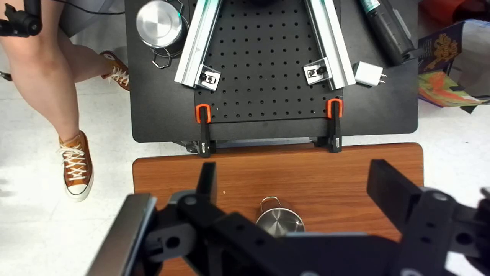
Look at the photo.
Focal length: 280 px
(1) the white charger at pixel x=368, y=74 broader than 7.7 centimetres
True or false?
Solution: False
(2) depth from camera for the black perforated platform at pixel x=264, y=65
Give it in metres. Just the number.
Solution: 0.579
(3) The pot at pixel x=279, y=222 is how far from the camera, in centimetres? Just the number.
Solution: 57.2
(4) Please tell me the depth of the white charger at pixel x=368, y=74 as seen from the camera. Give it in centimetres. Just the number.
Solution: 56.4
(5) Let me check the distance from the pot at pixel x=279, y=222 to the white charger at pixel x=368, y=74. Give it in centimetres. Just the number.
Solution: 34.8
